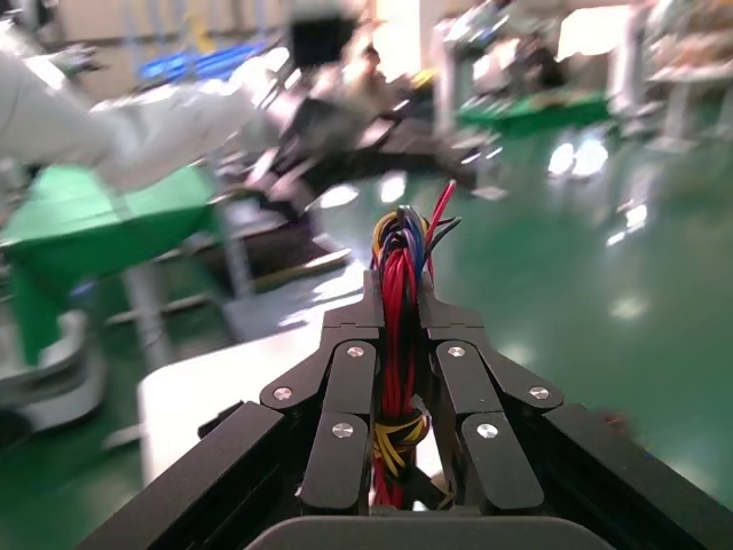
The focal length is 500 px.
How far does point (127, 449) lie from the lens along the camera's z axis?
6.211ft

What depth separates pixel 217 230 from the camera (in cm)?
148.2

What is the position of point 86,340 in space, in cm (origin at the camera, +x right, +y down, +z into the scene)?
(-118.0, 27.8, 208.5)

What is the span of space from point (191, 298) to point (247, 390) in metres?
2.068

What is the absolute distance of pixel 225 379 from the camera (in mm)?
1050

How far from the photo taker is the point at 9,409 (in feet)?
6.057

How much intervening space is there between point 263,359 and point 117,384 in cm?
152.0

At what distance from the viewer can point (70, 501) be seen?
5.587 feet

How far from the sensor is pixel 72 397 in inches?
76.58

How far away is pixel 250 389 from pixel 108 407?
146.4 centimetres

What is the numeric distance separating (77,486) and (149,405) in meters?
1.091

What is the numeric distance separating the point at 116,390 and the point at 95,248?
1079 millimetres

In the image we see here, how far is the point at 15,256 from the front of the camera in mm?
1336

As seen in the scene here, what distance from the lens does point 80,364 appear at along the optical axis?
1.973m

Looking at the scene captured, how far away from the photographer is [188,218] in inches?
57.86

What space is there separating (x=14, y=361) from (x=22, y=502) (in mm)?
498

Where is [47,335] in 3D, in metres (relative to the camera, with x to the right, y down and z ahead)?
(-0.959, 0.181, 1.485)

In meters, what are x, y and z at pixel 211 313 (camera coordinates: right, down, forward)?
(-0.871, 0.216, 2.798)
